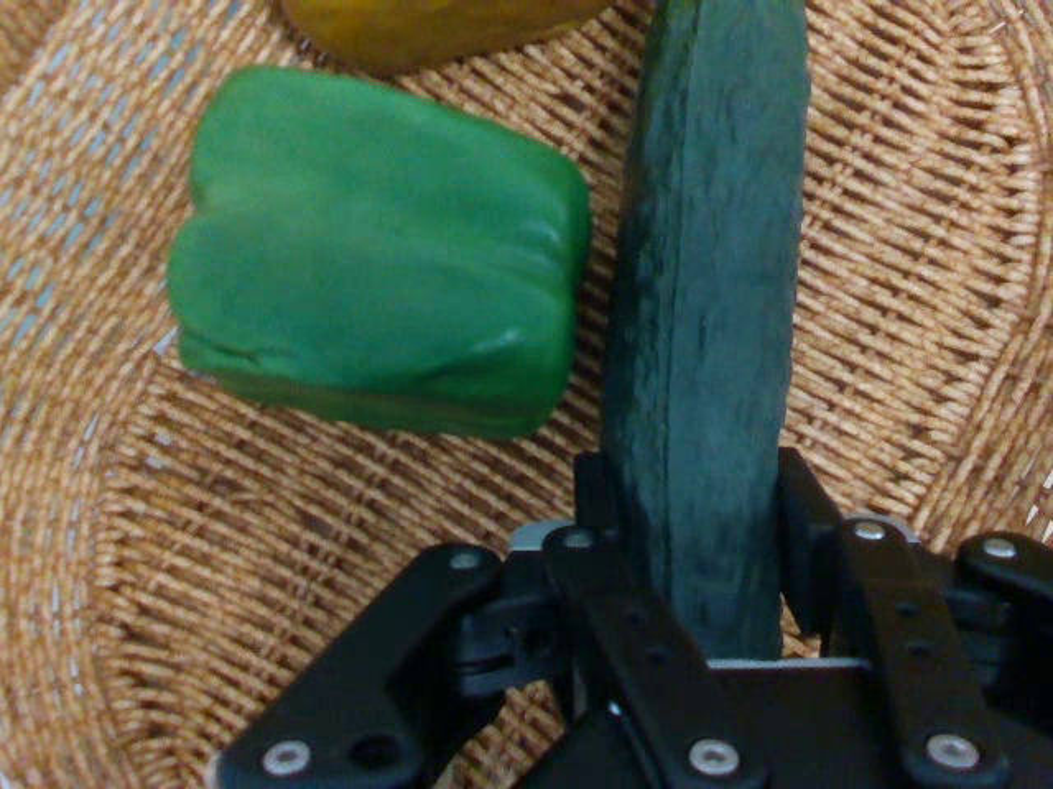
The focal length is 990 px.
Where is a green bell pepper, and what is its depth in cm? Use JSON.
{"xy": [379, 281], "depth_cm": 18.9}
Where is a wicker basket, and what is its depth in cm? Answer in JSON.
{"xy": [214, 544], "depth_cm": 23.6}
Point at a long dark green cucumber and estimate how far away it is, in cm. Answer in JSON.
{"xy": [706, 311], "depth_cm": 17.6}
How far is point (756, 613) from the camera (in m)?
0.17
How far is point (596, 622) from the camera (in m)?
0.12
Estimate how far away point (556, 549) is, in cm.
14.9
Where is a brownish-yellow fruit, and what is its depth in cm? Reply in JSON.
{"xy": [420, 25], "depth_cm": 23.1}
